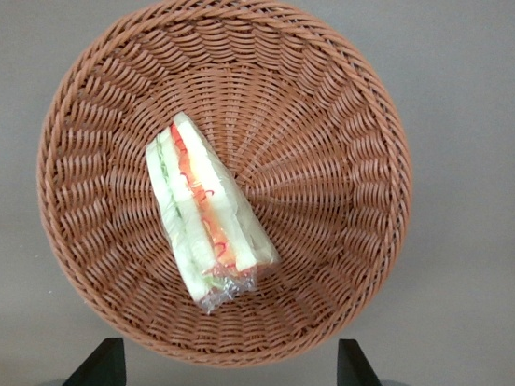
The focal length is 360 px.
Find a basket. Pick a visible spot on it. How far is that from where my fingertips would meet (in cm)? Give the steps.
Where the fingertips would meet: pixel (234, 344), depth ~ 16.3 cm
Basket: pixel (353, 121), depth ~ 28.6 cm
Ahead = object depth - fingertip depth = 28.6 - 16.3 = 12.3 cm
Right of the fingertips ~ 8.5 cm
Down from the fingertips ~ -13.7 cm
Total distance = sqrt(ahead**2 + right**2 + down**2) = sqrt(12.3**2 + 8.5**2 + (-13.7)**2) = 20.3 cm
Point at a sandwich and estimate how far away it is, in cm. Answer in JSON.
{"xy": [204, 215], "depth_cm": 23.7}
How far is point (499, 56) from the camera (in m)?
0.302
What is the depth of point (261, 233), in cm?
26.5
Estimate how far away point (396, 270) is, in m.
0.349
